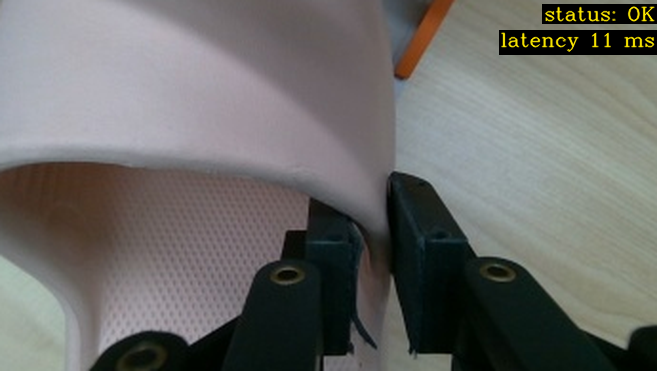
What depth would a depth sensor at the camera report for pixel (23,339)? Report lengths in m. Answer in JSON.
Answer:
{"estimate_m": 0.161}
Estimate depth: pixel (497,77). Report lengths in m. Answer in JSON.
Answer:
{"estimate_m": 0.202}
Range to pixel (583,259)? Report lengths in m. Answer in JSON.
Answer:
{"estimate_m": 0.190}
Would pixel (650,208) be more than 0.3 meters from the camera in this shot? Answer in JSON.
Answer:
{"estimate": false}
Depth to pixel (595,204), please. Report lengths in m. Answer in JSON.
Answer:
{"estimate_m": 0.195}
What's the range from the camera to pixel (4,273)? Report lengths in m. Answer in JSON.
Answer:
{"estimate_m": 0.165}
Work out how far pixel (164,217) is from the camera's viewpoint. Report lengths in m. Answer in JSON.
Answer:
{"estimate_m": 0.137}
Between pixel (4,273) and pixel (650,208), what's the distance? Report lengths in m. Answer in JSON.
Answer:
{"estimate_m": 0.287}
